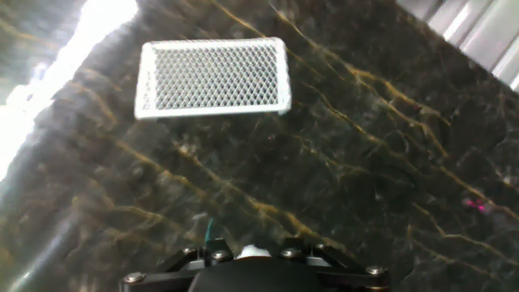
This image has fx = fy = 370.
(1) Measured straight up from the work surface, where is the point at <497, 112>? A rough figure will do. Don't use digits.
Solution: Zero centimetres
